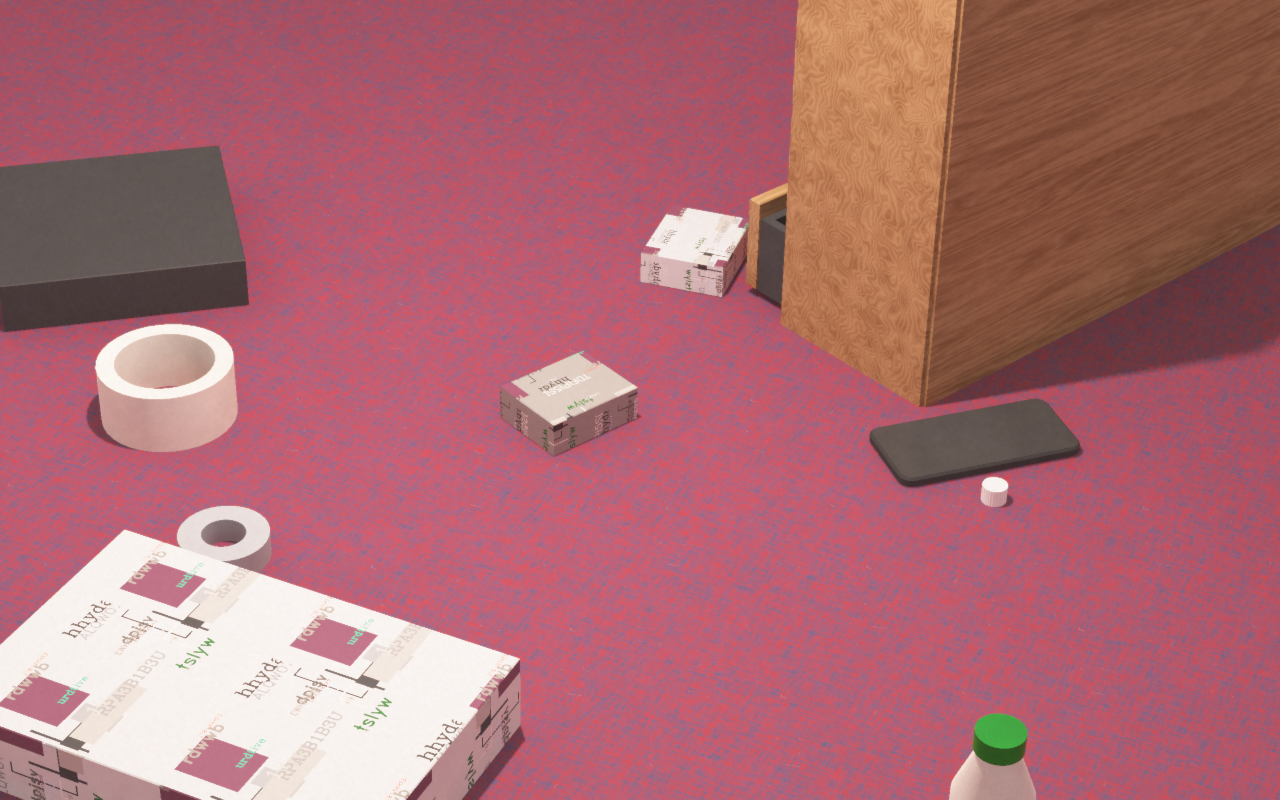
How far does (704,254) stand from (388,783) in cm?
70.5

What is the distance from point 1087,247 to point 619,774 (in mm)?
657

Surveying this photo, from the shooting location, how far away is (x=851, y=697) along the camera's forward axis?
5.736 feet

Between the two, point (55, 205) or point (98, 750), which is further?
point (55, 205)

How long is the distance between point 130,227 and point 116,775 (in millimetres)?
677

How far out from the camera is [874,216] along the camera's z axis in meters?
1.993

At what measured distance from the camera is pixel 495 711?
167.3 cm

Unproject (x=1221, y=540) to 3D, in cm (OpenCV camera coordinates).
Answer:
(42.0, 10.2, 190.0)

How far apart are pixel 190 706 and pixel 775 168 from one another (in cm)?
90.2

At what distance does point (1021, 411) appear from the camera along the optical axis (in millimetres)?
2018

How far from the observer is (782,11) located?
102.80 inches

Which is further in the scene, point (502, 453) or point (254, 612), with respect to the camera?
point (502, 453)

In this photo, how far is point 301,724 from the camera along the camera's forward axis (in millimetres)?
1631

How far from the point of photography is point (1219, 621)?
1.822m

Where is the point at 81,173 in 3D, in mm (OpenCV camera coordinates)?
(-474, -192, 2228)

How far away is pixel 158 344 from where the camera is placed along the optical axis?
2.018 metres

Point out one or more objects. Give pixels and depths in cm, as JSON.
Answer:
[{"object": "phone", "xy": [973, 442], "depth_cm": 198.2}, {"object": "box", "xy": [568, 402], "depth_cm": 198.0}]

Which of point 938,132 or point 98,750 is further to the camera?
point 938,132
